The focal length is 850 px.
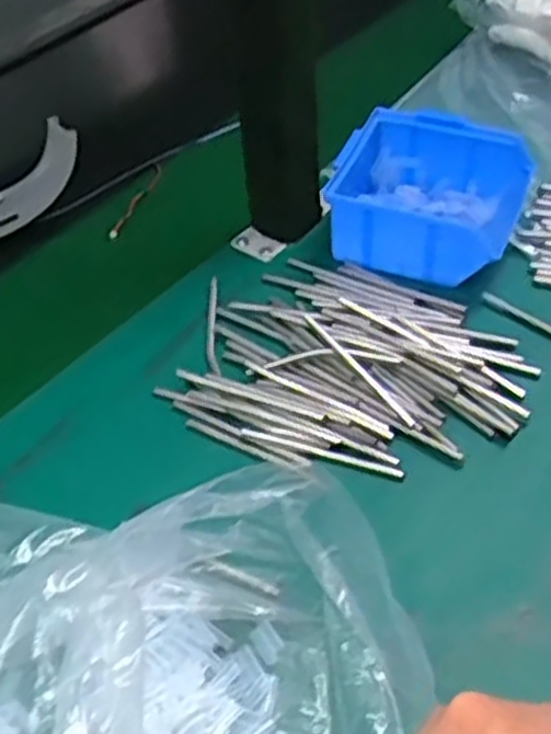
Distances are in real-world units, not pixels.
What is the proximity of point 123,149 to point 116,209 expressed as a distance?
0.865m

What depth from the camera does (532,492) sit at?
1.678ft

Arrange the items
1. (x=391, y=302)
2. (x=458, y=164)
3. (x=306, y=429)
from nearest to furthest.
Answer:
(x=306, y=429), (x=391, y=302), (x=458, y=164)

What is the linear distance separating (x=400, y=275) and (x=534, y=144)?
8.68 inches

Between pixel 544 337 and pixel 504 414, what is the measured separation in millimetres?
82

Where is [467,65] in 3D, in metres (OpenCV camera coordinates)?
(0.191, -0.300, 0.851)

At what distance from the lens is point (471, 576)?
0.481 m

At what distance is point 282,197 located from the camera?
2.114ft

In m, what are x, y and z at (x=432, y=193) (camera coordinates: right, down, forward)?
(0.130, -0.144, 0.704)

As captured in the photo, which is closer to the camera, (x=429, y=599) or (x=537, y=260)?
(x=429, y=599)

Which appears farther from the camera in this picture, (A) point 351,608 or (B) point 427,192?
(B) point 427,192

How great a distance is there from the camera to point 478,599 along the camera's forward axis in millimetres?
474

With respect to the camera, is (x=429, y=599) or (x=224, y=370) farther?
(x=224, y=370)

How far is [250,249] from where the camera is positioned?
0.684 m

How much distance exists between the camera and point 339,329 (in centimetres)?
58.6

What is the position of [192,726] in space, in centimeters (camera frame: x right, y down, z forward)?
(-4.0, 17.2, 39.9)

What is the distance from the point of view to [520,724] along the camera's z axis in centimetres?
26.9

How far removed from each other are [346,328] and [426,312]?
0.063 metres

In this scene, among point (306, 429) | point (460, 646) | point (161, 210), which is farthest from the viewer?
point (161, 210)

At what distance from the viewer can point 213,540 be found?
0.412m

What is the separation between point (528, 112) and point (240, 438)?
43.7cm

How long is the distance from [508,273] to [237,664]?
360 millimetres

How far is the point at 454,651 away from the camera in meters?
0.460
